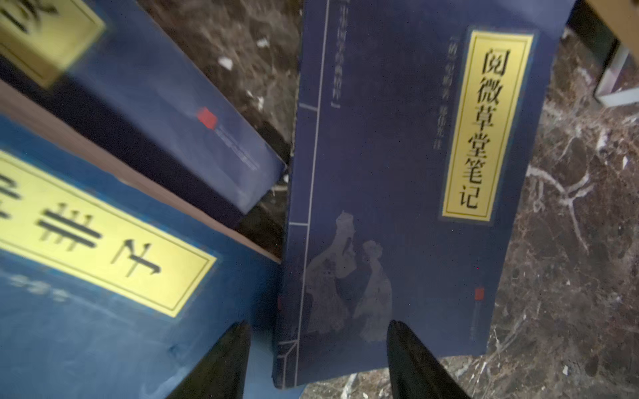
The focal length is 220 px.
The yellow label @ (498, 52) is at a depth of 11.7 cm.
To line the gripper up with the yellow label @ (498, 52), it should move 9.7 cm to the right and 10.3 cm up.
